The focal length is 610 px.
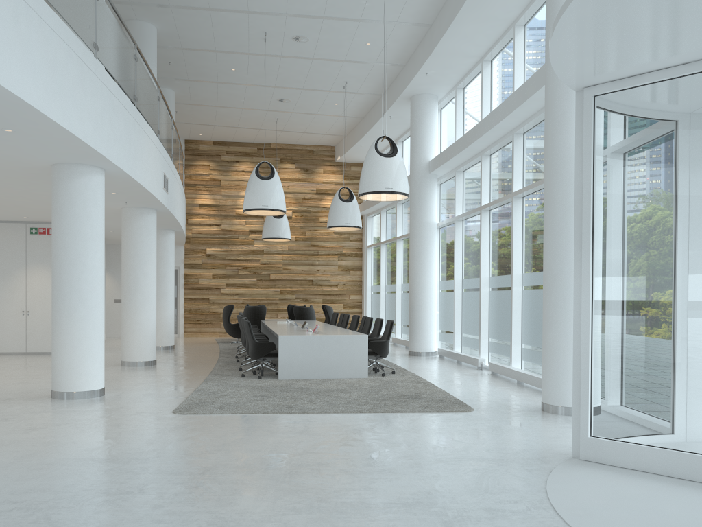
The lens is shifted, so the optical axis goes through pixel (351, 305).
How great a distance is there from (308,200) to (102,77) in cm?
1394

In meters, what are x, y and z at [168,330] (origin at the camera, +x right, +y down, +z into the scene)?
(-4.70, 0.64, 15.65)

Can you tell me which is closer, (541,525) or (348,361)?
(541,525)

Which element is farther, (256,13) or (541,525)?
(256,13)

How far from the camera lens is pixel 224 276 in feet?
68.5

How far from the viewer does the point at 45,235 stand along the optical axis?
1418 centimetres

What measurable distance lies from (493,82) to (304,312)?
800 cm

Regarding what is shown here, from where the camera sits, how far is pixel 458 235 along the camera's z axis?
44.8ft

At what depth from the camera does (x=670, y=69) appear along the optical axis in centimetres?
463

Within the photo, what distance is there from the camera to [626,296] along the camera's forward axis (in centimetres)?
489

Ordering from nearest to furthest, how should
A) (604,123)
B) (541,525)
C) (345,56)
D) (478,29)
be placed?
(541,525), (604,123), (478,29), (345,56)

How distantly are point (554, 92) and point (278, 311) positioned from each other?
49.3ft

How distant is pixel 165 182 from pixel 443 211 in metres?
6.70

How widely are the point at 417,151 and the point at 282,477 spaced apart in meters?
11.1

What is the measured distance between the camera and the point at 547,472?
4762 millimetres

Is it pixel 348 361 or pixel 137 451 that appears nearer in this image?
pixel 137 451

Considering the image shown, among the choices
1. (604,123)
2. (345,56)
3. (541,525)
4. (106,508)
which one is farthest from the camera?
(345,56)

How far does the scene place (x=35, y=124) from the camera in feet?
20.3

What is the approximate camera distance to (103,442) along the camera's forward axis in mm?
5637

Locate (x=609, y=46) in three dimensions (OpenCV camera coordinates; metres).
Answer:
(1.81, -1.81, 4.25)

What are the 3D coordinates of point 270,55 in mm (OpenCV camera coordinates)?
(-1779, -5511, 13429)

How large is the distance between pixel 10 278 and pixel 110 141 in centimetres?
806

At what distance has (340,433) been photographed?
20.0ft
